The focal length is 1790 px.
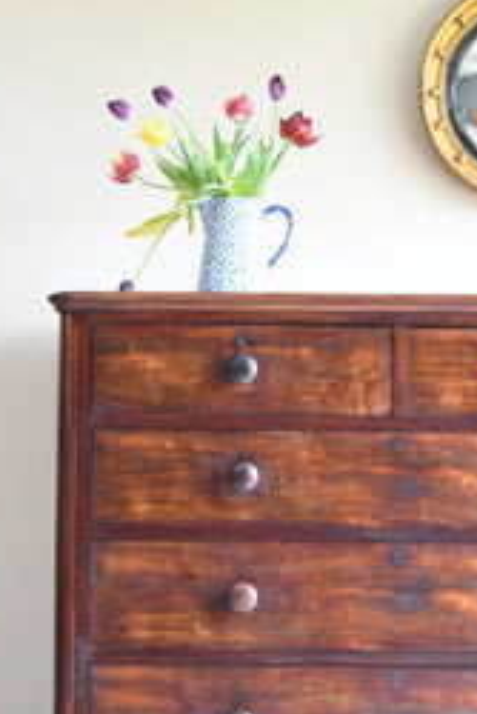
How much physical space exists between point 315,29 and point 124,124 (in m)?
0.41

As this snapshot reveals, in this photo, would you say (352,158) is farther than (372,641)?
Yes

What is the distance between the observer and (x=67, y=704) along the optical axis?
2877 millimetres

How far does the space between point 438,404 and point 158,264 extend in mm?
786

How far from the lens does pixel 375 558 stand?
2.87m

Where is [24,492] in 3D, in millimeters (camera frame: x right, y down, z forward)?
(-409, 259, 3459)

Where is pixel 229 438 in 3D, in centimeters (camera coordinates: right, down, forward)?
(-1, 13, 289)

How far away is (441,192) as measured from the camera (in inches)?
136

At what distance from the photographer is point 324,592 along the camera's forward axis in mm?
2870

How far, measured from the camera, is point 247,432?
289 centimetres

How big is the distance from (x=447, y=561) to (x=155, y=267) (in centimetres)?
91

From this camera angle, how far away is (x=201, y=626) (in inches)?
113

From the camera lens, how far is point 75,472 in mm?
2897

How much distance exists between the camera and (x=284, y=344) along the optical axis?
114 inches

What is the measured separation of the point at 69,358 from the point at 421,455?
1.93ft

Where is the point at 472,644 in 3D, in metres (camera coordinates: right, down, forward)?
(0.37, 0.46, 2.85)

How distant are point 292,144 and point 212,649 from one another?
1.03 meters

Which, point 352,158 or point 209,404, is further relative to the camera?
point 352,158

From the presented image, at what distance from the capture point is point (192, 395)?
2.89m

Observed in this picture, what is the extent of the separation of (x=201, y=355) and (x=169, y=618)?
42cm

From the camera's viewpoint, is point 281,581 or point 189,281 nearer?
point 281,581
